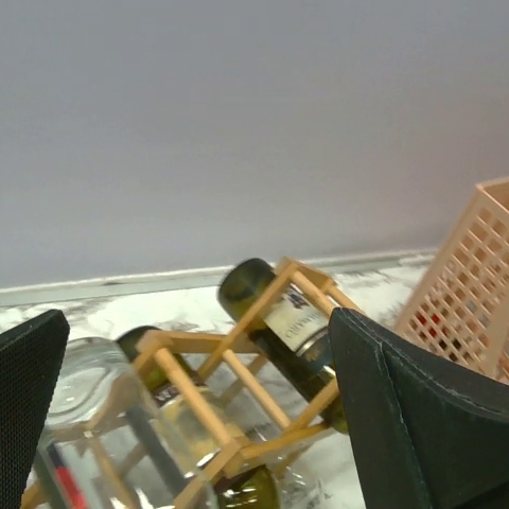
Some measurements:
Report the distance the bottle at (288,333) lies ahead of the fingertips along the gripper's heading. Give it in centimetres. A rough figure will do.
16 centimetres
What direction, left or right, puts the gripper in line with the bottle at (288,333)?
right
